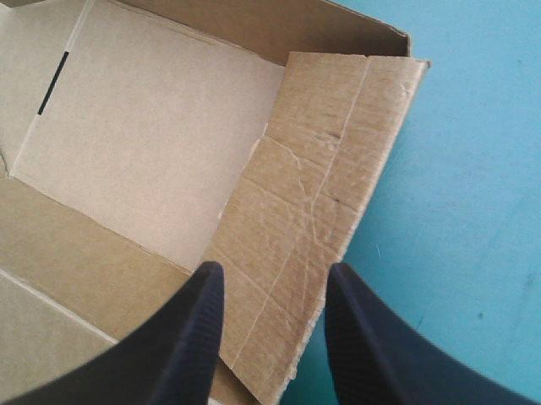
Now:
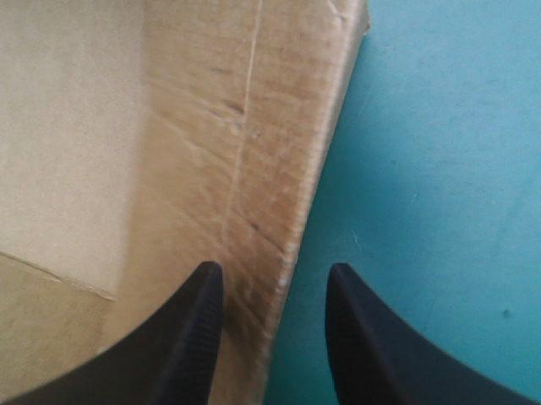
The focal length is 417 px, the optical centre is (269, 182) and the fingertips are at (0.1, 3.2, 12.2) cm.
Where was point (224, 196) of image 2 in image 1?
[316, 185]
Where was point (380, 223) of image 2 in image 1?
[398, 240]
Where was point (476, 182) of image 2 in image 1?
[467, 220]
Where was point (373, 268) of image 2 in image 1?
[387, 272]
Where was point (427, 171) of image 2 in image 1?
[434, 208]
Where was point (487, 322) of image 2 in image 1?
[466, 321]
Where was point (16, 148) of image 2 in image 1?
[138, 155]
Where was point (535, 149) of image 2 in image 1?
[509, 203]
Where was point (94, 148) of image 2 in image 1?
[196, 162]
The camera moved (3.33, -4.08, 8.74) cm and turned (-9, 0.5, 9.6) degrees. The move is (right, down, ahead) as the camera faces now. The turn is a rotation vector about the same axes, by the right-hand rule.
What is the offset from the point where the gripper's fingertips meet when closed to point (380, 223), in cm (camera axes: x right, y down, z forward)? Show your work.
Match in image 1: (398, 240)
Lens distortion: small
Corrected for the turn = (398, 240) rotated by (9, -0.5, -9.6) degrees = (396, 153)
Shift in y = 153 - 223 = -70 px
Pixels from centre = 153 - 182 = -29 px
Depth = (focal length · move down - pixels from centre · move ahead) / shift = (417 · (-4.08) - (-29) · 8.74) / (-70) = (-1701.36 - (-253.46)) / (-70) = -1447.9 / (-70) = 20.7 cm
Right of the camera = (x - centre x) · depth / focal length = (380 - 269) · 20.7 / 417 = 5.5 cm
Down from the camera = (y - centre y) · depth / focal length = (223 - 182) · 20.7 / 417 = 2.0 cm
Offset = (right, down, depth) - fingertips = (5.5, 2.0, 20.7) - (0.1, 3.2, 12.2) = (5.4, -1.2, 8.5) cm
Between the fingers? no
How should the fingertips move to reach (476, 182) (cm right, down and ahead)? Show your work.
Match in image 1: (467, 220)
Lens distortion: small
Corrected for the turn = (467, 220) rotated by (9, -0.5, -9.6) degrees = (461, 121)
Shift in y = 121 - 182 = -61 px
Pixels from centre = 121 - 182 = -61 px
Depth = (focal length · move down - pixels from centre · move ahead) / shift = (417 · (-4.08) - (-61) · 8.74) / (-61) = (-1701.36 - (-533.14)) / (-61) = -1168.22 / (-61) = 19.2 cm
Right of the camera = (x - centre x) · depth / focal length = (476 - 269) · 19.2 / 417 = 9.5 cm
Down from the camera = (y - centre y) · depth / focal length = (182 - 182) · 19.2 / 417 = 0.0 cm
Offset = (right, down, depth) - fingertips = (9.5, 0.0, 19.2) - (0.1, 3.2, 12.2) = (9.4, -3.2, 7.0) cm
Between the fingers? no
